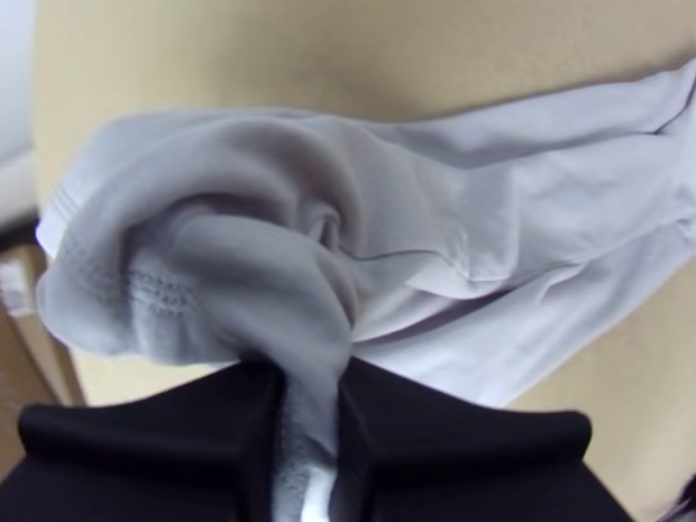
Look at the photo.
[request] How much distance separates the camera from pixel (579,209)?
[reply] 23.3 centimeters
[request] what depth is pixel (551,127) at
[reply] 22.6 centimeters
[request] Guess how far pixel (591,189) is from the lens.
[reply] 23.4 centimeters
